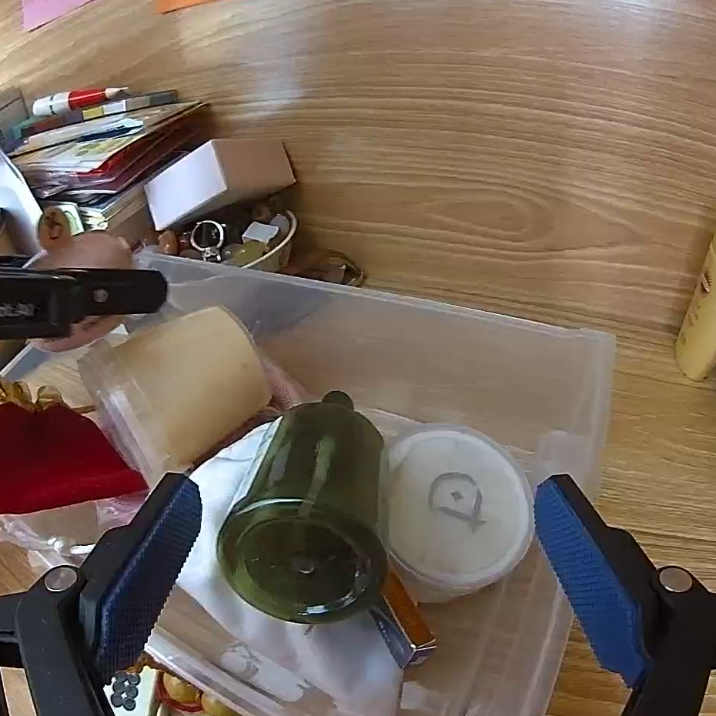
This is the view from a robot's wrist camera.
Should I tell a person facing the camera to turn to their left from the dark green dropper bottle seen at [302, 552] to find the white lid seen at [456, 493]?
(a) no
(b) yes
(b) yes
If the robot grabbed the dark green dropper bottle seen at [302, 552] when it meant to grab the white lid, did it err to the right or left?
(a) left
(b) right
(a) left
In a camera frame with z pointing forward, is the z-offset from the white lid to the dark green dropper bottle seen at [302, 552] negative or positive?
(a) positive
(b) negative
(b) negative
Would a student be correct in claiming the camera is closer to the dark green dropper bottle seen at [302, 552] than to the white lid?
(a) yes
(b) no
(a) yes
